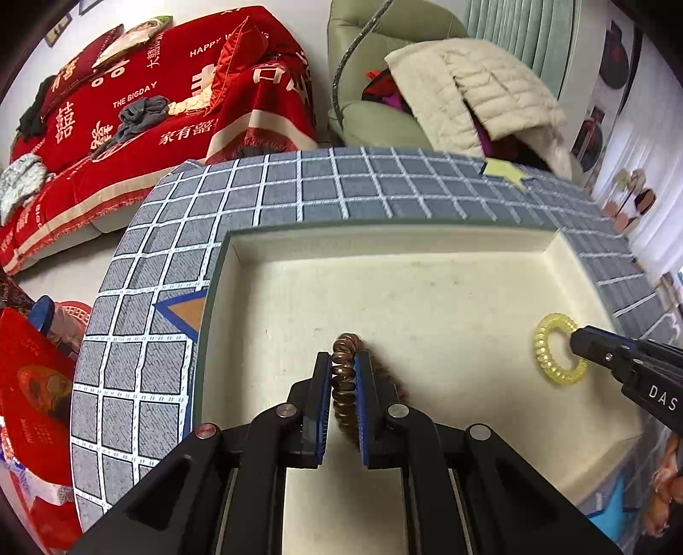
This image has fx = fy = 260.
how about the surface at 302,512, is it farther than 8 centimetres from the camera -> Yep.
